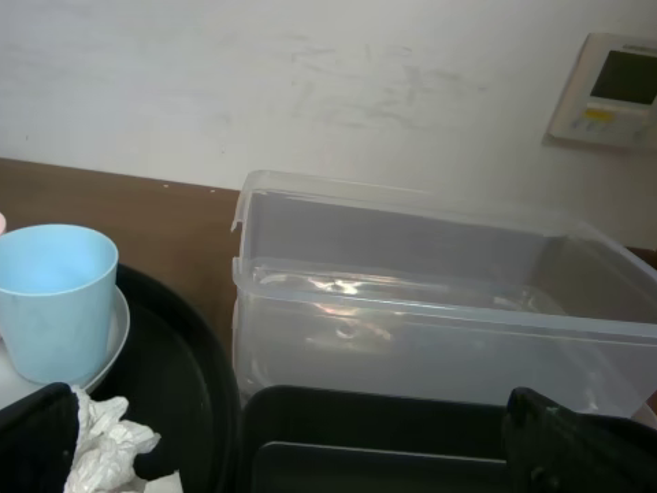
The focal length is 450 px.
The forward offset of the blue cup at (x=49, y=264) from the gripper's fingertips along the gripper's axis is 193 millimeters.
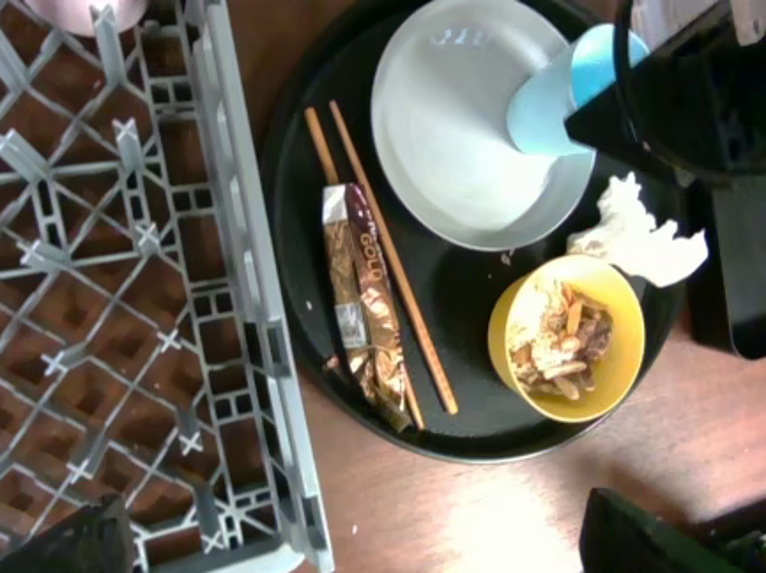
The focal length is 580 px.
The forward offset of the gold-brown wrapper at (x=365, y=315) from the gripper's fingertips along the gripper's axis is 278 millimeters.
